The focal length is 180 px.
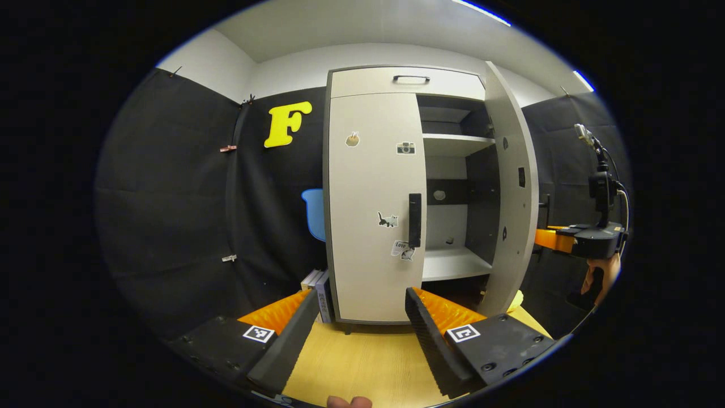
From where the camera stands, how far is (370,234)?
47.9cm

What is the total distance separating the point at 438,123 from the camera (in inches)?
27.17

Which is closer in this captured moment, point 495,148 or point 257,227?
point 495,148

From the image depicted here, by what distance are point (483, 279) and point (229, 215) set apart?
1266 mm

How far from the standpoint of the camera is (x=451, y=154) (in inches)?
25.43

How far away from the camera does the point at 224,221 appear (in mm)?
827

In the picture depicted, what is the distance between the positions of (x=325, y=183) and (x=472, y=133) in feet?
1.921

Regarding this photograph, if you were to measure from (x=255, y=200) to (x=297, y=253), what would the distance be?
41.7cm

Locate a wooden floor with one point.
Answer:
(363, 362)

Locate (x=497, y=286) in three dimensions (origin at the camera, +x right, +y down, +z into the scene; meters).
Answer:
(0.400, 0.267, 0.369)

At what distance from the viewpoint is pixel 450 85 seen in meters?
0.406

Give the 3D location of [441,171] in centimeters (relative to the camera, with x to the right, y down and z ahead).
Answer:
(34.8, -16.7, 71.8)

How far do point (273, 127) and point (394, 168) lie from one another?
862 millimetres

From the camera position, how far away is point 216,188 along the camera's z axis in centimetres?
76.7

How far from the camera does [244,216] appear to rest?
3.017 feet

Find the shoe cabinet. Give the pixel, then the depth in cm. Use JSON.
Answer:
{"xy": [374, 204], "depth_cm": 47.0}

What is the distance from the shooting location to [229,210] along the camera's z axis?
2.808 ft

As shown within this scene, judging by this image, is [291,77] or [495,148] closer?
[495,148]

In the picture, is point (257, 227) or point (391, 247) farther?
point (257, 227)
